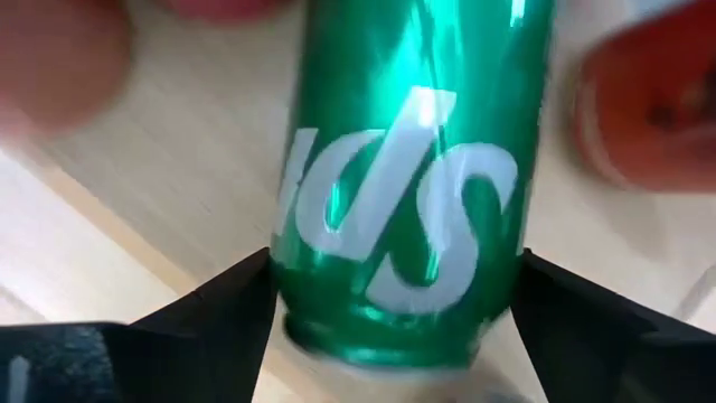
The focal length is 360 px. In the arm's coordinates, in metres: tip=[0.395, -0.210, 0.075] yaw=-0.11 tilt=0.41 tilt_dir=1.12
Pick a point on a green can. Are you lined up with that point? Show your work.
Green can: pixel (408, 168)
Going straight down, the gripper lands at: (396, 265)
Error right in the picture ≈ -0.007 m (measured parallel to the ground, though from here the point appears right of the landing spot)
Error up in the picture ≈ 0.024 m
Picture right, in the arm's axes = (cos(yaw), sin(yaw)) = (cos(-0.11), sin(-0.11)) = (0.994, -0.110)
Picture up, in the arm's axes = (-sin(yaw), cos(yaw)) = (0.110, 0.994)
Move = error right · picture right + error up · picture up = -0.007 · (0.994, -0.110) + 0.024 · (0.110, 0.994) = (-0.004, 0.025) m
Target = tip + move = (0.395, -0.210) + (-0.004, 0.025) = (0.391, -0.185) m
Distance to move = √((-0.004)² + 0.025²) = 0.025 m
Lined up (within 0.02 m)? 0.025 ≥ 0.02, so no
